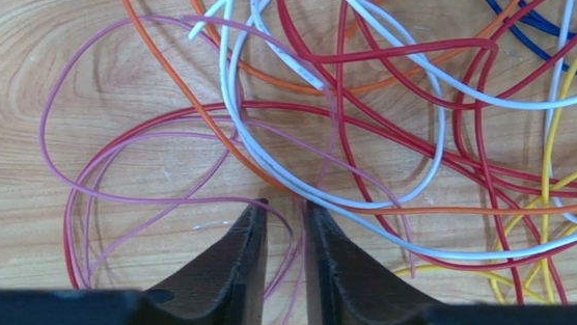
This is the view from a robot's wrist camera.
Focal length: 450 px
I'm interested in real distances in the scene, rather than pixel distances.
Determine the distance from point 293,272 to point 322,186. Round it. Spell it out. three centimetres
Please report the distance between the lens and point 533,20. Round it. Spell it out. thirteen centimetres
need distance point 235,272 to point 491,188
Round it. Spell it out. nine centimetres
Tell me the distance from the viewpoint to point 293,272. Round it. Spell it out. sixteen centimetres
What is the depth value of point 235,272? Round it. Spell it out. nine centimetres
camera to point 237,245 distance pls
Round it. Spell it out. ten centimetres
